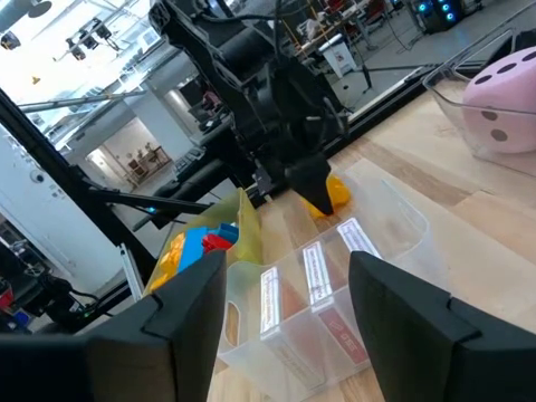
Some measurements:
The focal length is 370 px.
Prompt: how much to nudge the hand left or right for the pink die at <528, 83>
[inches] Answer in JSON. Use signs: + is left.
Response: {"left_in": -10}

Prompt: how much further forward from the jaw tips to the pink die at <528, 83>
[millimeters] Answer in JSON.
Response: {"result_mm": 258}

